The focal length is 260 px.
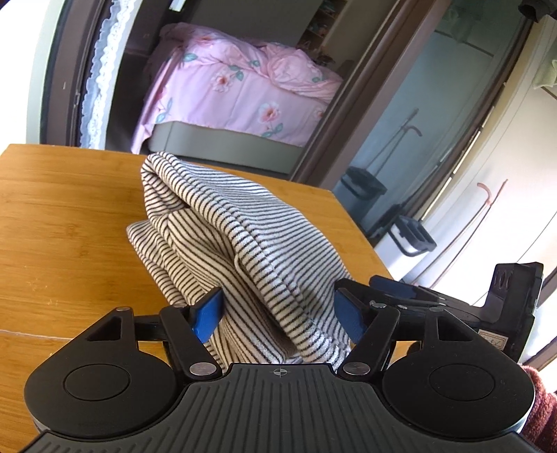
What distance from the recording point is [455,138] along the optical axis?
1.139 m

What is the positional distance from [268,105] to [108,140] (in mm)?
876

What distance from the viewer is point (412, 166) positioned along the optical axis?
1.346 metres

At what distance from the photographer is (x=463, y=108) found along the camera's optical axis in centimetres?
106.6

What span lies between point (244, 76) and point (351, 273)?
3.410ft

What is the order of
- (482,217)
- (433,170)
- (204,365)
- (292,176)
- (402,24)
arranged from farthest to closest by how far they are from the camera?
(433,170) > (482,217) > (292,176) > (402,24) > (204,365)

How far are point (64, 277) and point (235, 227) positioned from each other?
156 mm

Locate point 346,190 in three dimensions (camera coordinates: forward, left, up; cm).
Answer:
(127.9, -33.6, 19.0)

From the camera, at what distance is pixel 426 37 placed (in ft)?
1.753

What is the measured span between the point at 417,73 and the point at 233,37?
1099 mm

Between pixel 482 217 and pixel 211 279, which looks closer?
pixel 211 279

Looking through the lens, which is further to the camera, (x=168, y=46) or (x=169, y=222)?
(x=168, y=46)

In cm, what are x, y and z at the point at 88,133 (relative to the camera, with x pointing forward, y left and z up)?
(58.4, 57.7, 28.6)

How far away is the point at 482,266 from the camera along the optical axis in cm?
103.1

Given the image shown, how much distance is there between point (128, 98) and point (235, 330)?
6.860 ft

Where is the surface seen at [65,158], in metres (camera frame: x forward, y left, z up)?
(0.242, 0.279, 0.091)

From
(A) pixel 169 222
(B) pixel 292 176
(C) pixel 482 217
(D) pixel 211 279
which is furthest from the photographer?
(C) pixel 482 217

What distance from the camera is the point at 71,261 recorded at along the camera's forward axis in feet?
0.549

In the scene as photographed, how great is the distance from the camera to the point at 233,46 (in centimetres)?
90.2

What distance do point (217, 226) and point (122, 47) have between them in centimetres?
75.4

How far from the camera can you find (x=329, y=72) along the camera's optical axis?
1197 mm

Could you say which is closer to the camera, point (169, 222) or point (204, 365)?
point (204, 365)

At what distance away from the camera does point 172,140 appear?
3.730 feet
